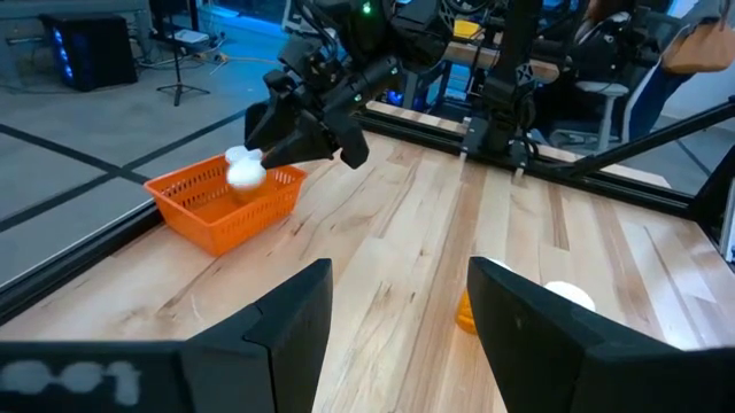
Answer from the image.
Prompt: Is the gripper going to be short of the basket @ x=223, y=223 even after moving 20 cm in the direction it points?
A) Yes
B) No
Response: A)

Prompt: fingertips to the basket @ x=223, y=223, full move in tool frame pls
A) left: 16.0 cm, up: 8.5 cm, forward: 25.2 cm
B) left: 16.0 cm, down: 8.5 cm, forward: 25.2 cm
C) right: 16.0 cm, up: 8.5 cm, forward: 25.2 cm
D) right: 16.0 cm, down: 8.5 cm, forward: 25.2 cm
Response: B)

